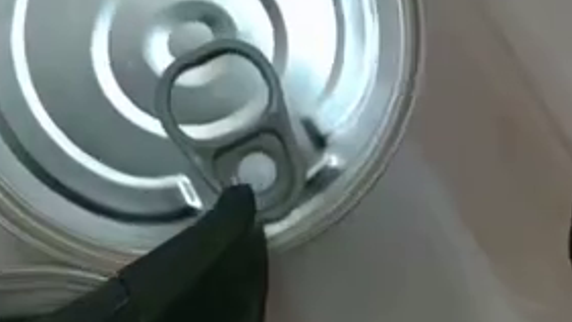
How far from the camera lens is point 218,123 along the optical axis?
118mm

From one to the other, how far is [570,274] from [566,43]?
2.33 inches

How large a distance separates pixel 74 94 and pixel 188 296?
0.183 ft

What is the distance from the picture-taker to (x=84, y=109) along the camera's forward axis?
117 mm

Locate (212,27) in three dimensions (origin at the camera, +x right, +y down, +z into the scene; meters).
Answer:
(-0.012, -0.024, 0.117)

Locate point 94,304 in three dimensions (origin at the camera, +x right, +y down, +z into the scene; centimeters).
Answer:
(-1.9, 1.5, 7.2)

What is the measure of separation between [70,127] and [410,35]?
0.061 m

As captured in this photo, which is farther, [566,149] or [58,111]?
[566,149]

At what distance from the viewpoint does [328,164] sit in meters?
0.117

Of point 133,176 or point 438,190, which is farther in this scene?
point 438,190

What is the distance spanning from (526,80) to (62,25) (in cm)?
11.0

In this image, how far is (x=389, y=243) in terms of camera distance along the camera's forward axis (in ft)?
0.524

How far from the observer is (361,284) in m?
0.159

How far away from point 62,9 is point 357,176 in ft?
0.191

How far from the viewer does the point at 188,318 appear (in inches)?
2.91

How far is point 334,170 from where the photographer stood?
11.7cm

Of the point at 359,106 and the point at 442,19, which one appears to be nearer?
the point at 359,106

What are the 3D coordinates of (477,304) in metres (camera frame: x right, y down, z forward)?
(0.047, 0.035, 0.160)

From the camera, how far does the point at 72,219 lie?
0.382 feet

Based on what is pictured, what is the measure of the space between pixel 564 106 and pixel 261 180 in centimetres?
9.0

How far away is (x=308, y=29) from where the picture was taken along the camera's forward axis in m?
0.117
